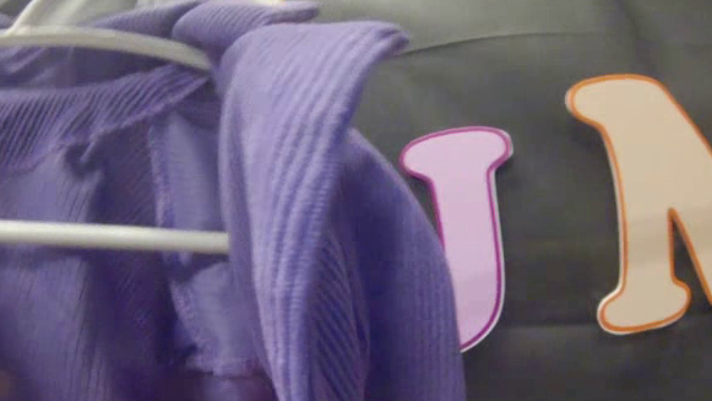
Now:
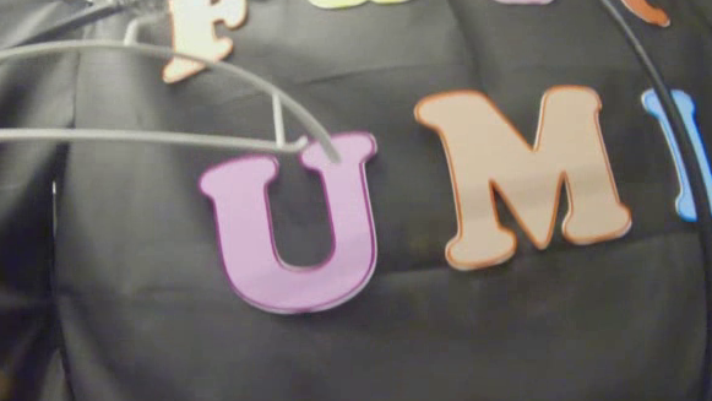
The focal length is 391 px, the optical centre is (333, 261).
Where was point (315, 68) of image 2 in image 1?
[420, 33]
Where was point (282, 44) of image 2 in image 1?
[370, 4]
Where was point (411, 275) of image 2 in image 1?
[542, 331]
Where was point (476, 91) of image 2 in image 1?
[646, 75]
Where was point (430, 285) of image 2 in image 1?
[567, 347]
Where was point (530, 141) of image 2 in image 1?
out of view
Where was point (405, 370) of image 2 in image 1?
out of view
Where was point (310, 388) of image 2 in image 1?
out of view
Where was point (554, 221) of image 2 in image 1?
out of view
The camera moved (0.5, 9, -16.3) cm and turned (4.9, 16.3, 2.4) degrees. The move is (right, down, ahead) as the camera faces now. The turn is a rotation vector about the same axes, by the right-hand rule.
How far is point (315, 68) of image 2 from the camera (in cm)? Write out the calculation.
Same point in image 1: (420, 33)
Lens distortion: too large to triangulate
Depth by eye ≈ 60.9 cm
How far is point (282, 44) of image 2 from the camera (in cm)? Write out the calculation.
Same point in image 1: (370, 4)
Lens distortion: too large to triangulate
Depth by eye ≈ 63.0 cm
